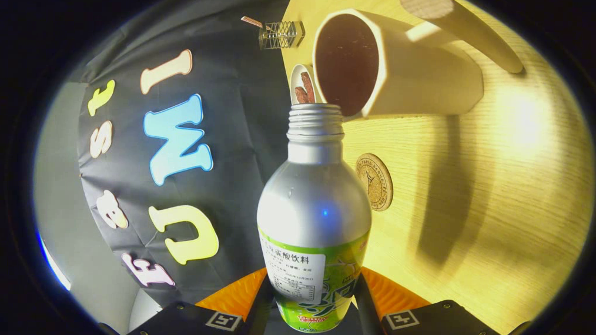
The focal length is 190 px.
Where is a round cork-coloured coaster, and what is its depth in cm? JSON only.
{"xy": [372, 173], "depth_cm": 29.1}
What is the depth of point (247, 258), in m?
0.74
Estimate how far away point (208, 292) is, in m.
0.74
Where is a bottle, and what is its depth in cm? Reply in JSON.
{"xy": [312, 208], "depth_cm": 8.3}
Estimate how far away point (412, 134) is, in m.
0.19
